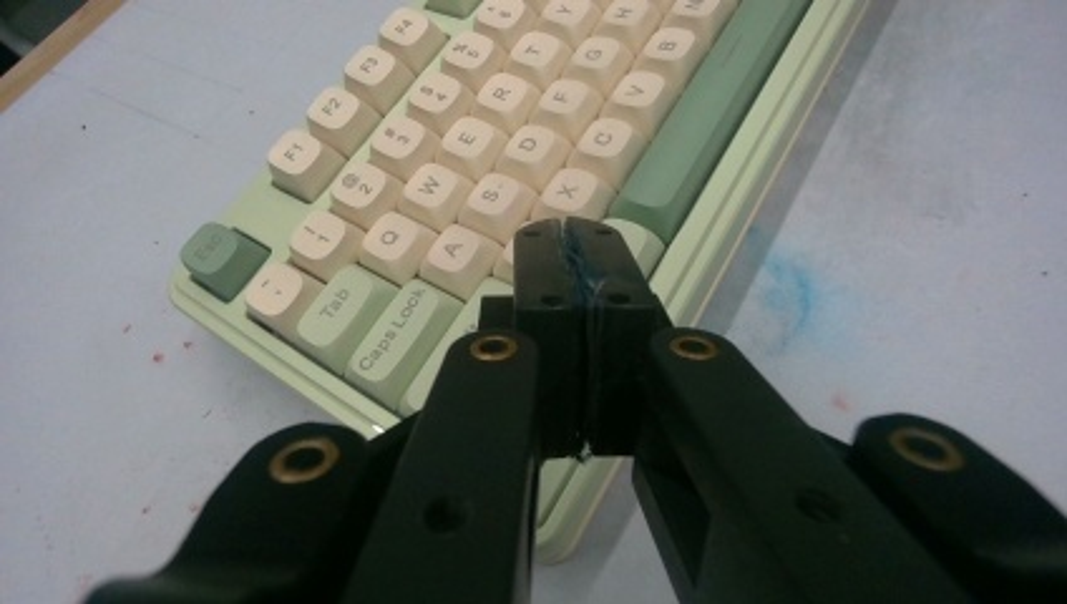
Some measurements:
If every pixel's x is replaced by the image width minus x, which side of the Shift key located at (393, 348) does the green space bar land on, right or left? left
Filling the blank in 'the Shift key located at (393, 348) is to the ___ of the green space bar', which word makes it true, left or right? left
